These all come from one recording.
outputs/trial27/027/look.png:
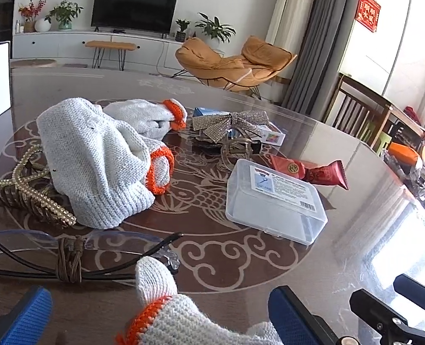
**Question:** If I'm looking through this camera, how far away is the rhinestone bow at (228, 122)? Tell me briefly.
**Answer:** About 33.9 centimetres.

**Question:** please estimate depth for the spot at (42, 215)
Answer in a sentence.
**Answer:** The depth is 17.3 centimetres.

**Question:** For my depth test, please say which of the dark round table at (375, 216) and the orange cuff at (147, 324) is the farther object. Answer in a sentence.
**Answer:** The dark round table is more distant.

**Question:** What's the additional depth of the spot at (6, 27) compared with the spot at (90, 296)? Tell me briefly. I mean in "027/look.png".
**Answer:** Just about 201.4 centimetres.

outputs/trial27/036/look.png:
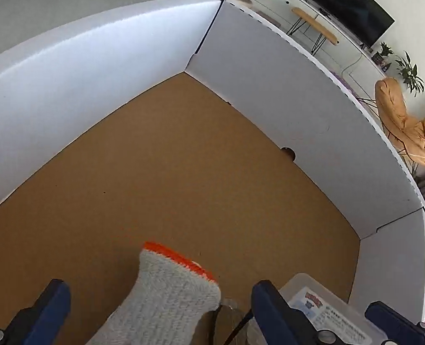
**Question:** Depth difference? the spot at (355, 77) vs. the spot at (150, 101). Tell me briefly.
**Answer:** 218.9 centimetres, approximately.

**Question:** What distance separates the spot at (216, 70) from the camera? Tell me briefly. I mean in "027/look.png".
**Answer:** 187.2 centimetres.

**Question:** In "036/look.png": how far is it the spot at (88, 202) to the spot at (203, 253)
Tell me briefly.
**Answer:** ~9.8 centimetres

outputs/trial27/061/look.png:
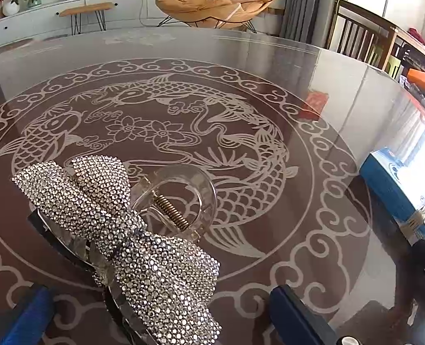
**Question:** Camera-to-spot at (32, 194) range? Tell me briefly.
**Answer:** Close to 7.8 centimetres.

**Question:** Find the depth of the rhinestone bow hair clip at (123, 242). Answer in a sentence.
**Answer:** I'd estimate 7.6 centimetres.

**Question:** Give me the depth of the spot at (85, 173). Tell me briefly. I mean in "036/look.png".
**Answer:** Looks like 18.4 centimetres.

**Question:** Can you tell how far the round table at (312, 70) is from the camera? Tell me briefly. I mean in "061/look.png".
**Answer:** 42.3 centimetres or so.

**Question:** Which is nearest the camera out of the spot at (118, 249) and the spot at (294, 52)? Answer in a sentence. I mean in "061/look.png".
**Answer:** The spot at (118, 249) is nearer.

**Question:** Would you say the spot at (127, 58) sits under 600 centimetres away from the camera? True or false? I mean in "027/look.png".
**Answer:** true

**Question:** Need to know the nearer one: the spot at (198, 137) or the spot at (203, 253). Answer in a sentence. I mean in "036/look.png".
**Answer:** The spot at (203, 253) is in front.

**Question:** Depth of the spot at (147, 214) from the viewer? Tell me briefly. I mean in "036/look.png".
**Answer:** About 19.1 centimetres.

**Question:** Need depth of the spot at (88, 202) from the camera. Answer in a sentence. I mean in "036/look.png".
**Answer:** It's roughly 17.5 centimetres from the lens.

